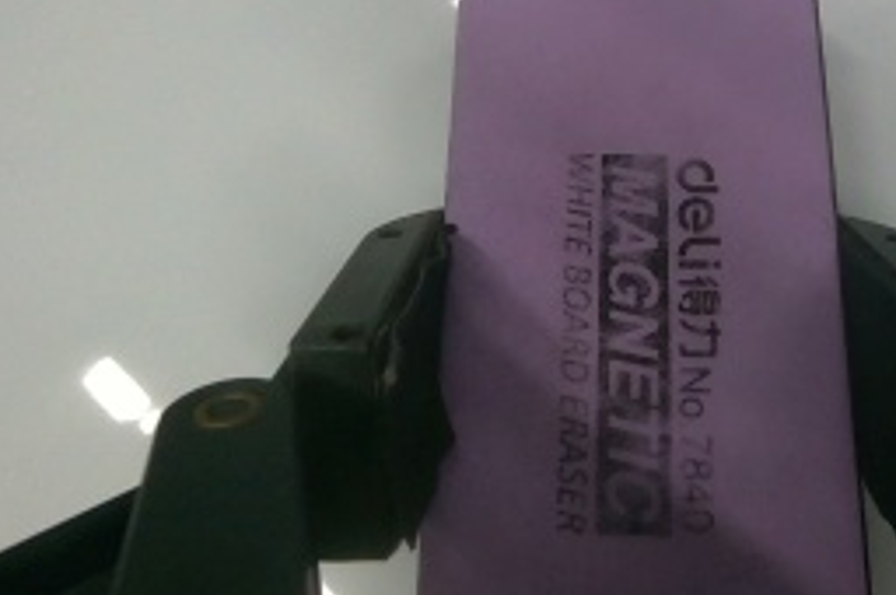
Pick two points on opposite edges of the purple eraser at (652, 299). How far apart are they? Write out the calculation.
Physical span ≈ 4.3 cm
Edge pixels: (449, 299), (838, 299)
Span in the image = 838 − 449 = 389 px
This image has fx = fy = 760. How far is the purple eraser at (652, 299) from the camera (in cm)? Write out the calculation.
Distance from the camera = focal length × physical span ÷ span in the image = 760 × 4.3 ÷ 389 = 8.4 cm
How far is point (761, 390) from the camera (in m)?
0.080
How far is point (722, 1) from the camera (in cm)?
9.2
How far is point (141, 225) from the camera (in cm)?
13.7
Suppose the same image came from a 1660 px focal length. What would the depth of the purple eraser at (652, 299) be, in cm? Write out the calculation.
Distance from the camera = focal length × physical span ÷ span in the image = 1660 × 4.3 ÷ 389 = 18.3 cm
